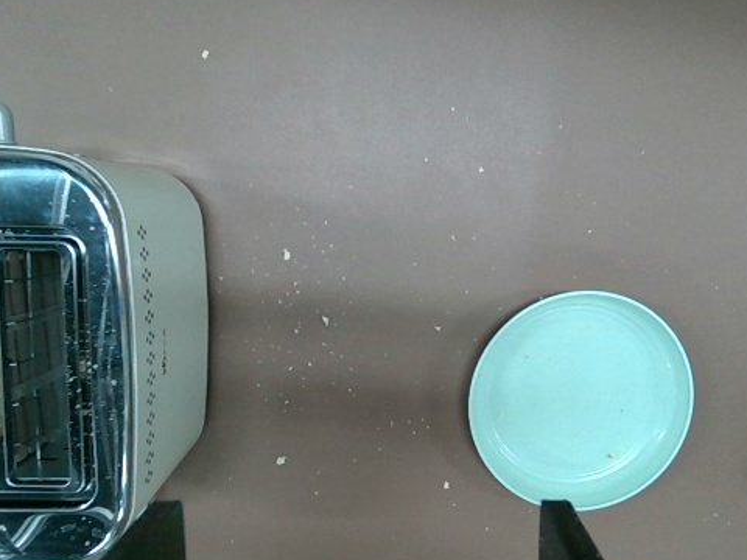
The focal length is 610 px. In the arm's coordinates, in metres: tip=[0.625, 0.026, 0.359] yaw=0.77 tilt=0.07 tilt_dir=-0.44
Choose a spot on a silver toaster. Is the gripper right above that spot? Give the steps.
Silver toaster: at (150, 325)
Spot straight below the gripper: (380, 293)
Gap right in the picture ~ -0.142 m
Gap up in the picture ~ 0.008 m (measured in the arm's xy plane; from this camera angle, the point appears below the landing spot)
Picture right, in the arm's axes = (cos(yaw), sin(yaw)) = (cos(0.77), sin(0.77)) = (0.718, 0.696)
Picture up, in the arm's axes = (-sin(yaw), cos(yaw)) = (-0.696, 0.718)
Move = gap right * picture right + gap up * picture up = -0.142 * (0.718, 0.696) + 0.008 * (-0.696, 0.718) = (-0.108, -0.093) m
Target = tip + move = (0.625, 0.026) + (-0.108, -0.093) = (0.517, -0.067) m
Length of the move = sqrt((-0.108)**2 + (-0.093)**2) = 0.143 m
Lined up (within 0.02 m)? 0.143 >= 0.02, so no
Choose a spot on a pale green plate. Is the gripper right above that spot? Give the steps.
Pale green plate: at (581, 400)
Spot straight below the gripper: (380, 293)
Gap right in the picture ~ 0.178 m
Gap up in the picture ~ -0.101 m
Picture right, in the arm's axes = (cos(yaw), sin(yaw)) = (cos(0.77), sin(0.77)) = (0.718, 0.696)
Picture up, in the arm's axes = (-sin(yaw), cos(yaw)) = (-0.696, 0.718)
Move = gap right * picture right + gap up * picture up = 0.178 * (0.718, 0.696) + (-0.101) * (-0.696, 0.718) = (0.198, 0.051) m
Target = tip + move = (0.625, 0.026) + (0.198, 0.051) = (0.823, 0.077) m
Length of the move = sqrt(0.198**2 + 0.051**2) = 0.204 m
Lined up (within 0.02 m)? 0.204 >= 0.02, so no
